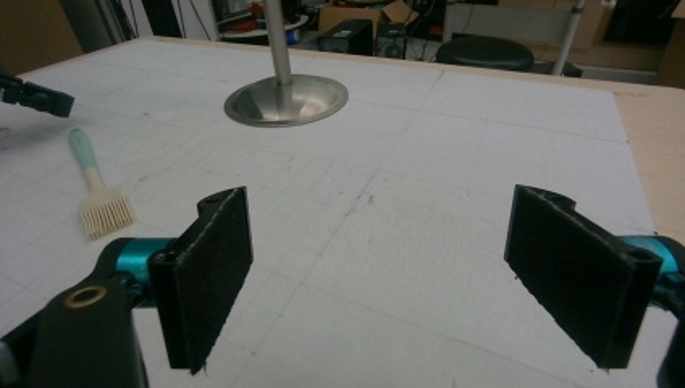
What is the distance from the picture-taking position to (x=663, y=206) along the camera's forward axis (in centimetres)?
25.4

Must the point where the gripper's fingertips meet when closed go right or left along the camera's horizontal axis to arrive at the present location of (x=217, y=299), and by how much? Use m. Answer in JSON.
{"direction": "left", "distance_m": 0.037}

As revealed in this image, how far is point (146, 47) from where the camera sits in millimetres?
646

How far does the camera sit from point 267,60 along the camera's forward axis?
552 millimetres

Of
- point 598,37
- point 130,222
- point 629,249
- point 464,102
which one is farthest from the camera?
point 598,37

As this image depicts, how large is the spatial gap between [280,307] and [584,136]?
0.318 meters

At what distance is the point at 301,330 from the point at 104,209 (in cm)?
19.7

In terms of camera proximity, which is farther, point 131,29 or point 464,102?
point 131,29

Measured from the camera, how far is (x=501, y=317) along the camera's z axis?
189mm

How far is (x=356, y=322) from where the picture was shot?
0.190 metres

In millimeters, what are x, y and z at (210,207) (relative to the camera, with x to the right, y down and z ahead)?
(-32, 4, 86)

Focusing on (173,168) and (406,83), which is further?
(406,83)

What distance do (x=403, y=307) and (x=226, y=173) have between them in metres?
0.192

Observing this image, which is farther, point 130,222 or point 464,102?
point 464,102

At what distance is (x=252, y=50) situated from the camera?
59.7cm

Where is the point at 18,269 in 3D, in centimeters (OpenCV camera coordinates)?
(-21.4, 5.0, 23.0)

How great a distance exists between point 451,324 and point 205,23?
9.683ft

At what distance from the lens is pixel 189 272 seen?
6.8 cm

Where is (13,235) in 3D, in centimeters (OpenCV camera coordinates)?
(-24.2, 3.1, 25.6)

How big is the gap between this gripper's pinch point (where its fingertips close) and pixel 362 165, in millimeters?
198

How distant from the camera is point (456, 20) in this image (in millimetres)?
1914

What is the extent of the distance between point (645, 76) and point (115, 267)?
2.683 metres

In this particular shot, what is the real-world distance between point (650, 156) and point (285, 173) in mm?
319

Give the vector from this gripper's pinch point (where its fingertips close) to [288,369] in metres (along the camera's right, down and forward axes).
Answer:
(-0.035, 0.080, 0.059)

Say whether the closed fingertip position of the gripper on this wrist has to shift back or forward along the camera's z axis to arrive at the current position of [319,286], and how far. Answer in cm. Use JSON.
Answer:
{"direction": "forward", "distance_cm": 9.7}

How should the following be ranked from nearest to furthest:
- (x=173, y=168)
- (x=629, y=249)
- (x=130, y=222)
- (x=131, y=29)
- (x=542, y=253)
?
(x=629, y=249)
(x=542, y=253)
(x=130, y=222)
(x=173, y=168)
(x=131, y=29)

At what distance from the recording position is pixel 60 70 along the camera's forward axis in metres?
0.561
